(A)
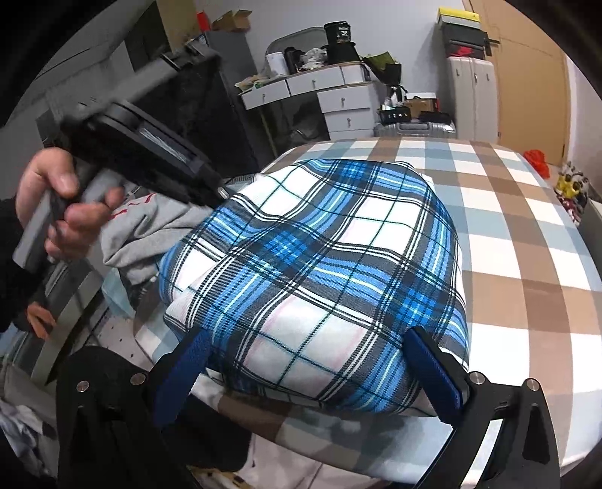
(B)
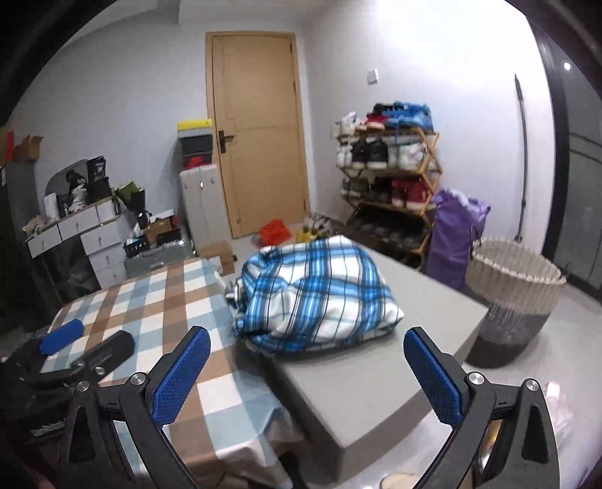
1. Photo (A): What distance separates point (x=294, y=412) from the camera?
14.7cm.
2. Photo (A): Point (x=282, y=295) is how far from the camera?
11.7cm.
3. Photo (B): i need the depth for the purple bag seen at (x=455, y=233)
80.0cm.
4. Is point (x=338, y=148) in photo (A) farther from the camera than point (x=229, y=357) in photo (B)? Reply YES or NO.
YES.
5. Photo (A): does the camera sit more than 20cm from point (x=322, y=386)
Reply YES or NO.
NO.
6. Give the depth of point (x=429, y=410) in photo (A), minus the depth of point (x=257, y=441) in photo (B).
-11.9cm.
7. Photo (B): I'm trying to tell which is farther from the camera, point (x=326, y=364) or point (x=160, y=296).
Point (x=160, y=296).
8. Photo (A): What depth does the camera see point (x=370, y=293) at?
11.5cm.
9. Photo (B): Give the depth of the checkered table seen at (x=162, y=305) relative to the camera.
47.5cm.
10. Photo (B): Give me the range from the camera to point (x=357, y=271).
32.3cm.
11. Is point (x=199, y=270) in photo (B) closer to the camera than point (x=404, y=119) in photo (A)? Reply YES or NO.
YES.
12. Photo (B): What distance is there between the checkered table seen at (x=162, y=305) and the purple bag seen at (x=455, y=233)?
102.5cm.
